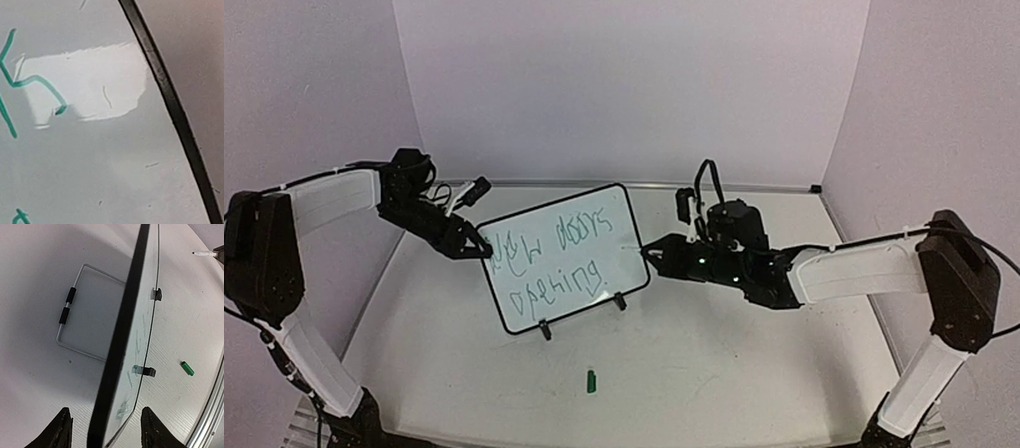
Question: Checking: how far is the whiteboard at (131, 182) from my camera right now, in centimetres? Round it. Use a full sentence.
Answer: In camera coordinates, the whiteboard at (131, 182) has a depth of 18 cm.

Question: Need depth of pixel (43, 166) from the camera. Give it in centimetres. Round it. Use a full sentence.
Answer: Measured from the camera, pixel (43, 166) is 19 cm away.

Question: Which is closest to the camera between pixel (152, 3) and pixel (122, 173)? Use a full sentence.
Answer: Comparing pixel (152, 3) and pixel (122, 173), the smaller distance from the camera belongs to pixel (122, 173).

